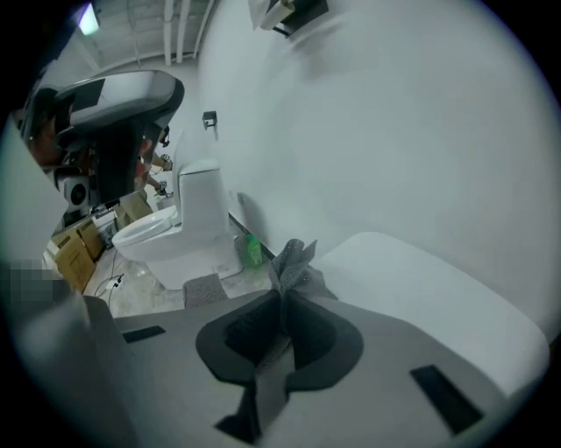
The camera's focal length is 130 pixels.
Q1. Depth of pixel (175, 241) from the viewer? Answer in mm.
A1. 540

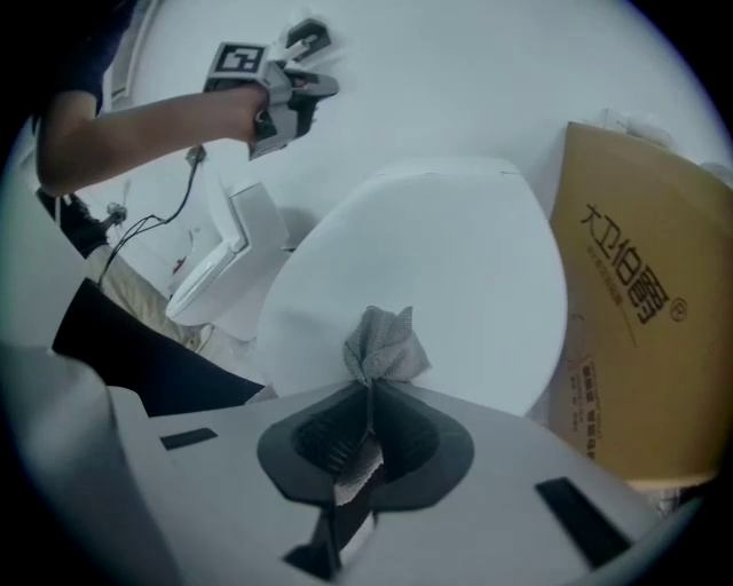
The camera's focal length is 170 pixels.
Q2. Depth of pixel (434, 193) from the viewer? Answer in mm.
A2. 301

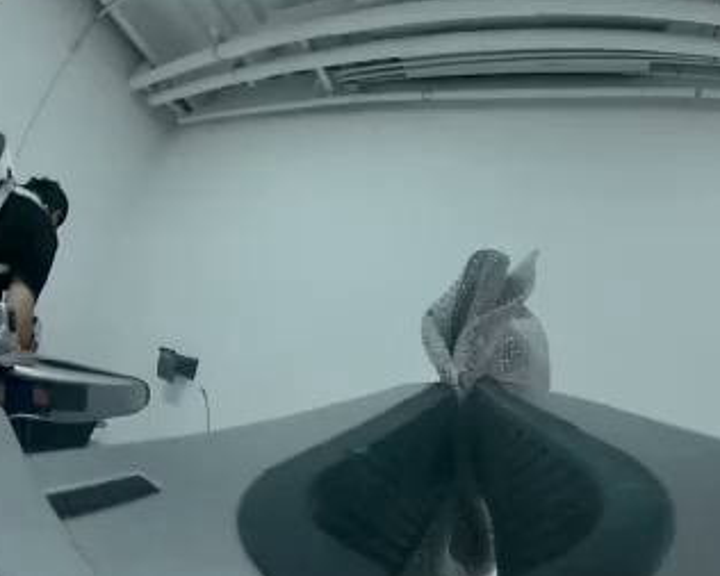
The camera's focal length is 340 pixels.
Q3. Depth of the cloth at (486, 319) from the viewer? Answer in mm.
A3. 117

